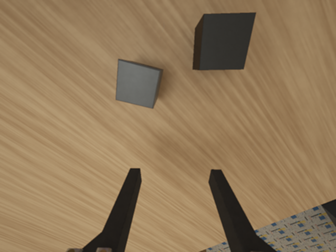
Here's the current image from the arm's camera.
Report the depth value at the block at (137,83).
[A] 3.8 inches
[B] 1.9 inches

A

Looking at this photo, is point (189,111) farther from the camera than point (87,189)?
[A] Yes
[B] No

B

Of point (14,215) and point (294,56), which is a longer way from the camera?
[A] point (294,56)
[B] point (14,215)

B

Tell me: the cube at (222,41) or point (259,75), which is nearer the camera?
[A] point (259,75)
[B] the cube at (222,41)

B

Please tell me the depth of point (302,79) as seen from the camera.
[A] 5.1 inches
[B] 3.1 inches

A

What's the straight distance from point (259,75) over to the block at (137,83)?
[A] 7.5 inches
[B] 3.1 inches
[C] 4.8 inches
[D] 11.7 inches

C

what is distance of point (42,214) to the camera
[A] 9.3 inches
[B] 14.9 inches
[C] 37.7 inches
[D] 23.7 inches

A

